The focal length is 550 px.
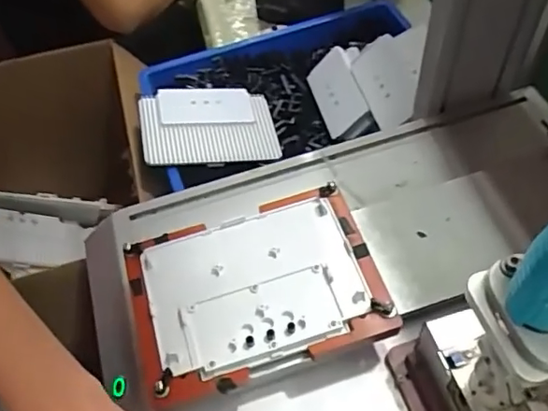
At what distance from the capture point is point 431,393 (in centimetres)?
47.1

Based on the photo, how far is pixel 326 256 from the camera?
19.85 inches

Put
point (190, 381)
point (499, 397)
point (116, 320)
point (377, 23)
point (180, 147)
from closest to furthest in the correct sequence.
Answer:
point (499, 397)
point (190, 381)
point (116, 320)
point (180, 147)
point (377, 23)

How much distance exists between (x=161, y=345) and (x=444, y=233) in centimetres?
28.9

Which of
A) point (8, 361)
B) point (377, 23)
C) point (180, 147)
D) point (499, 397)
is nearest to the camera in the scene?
point (8, 361)

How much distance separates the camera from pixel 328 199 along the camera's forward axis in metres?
0.54

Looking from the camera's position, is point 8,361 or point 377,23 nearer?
point 8,361

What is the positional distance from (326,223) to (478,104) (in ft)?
0.95

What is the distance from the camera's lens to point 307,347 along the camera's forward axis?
18.36 inches

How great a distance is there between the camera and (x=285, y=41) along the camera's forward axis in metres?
0.94

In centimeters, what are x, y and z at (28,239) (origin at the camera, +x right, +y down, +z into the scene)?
(-40.7, 5.7, 91.5)

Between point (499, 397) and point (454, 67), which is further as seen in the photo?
point (454, 67)

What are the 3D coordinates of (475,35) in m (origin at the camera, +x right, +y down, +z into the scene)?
(0.222, -0.187, 0.609)

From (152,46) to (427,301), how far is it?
1043 mm

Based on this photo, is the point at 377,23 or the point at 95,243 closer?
the point at 95,243

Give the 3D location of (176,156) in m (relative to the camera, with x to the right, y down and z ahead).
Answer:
(-0.134, -0.067, 0.757)

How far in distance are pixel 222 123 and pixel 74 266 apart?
0.923ft

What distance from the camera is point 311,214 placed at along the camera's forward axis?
1.759 ft

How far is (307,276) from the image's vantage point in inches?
19.70

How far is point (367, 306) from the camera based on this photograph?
476 mm

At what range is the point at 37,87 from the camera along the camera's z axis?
3.386 feet

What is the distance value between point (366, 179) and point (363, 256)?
0.15 meters

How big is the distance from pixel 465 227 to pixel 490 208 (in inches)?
1.28
